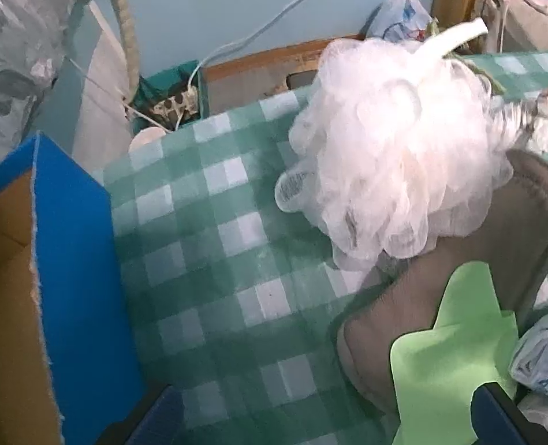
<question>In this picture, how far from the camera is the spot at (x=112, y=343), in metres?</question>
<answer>0.224 m or so.</answer>
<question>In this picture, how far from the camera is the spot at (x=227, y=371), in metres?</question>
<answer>0.237 m or so.</answer>
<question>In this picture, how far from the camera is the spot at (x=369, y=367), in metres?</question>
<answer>0.201 m or so.</answer>
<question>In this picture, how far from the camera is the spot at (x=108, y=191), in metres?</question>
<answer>0.324 m or so.</answer>
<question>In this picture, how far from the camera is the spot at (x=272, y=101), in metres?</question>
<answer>0.332 m or so.</answer>
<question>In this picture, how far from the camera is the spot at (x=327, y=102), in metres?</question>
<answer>0.196 m or so.</answer>
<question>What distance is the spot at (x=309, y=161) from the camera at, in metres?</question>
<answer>I'd say 0.219 m.</answer>
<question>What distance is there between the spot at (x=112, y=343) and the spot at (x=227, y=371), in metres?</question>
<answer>About 0.087 m, straight-line.</answer>
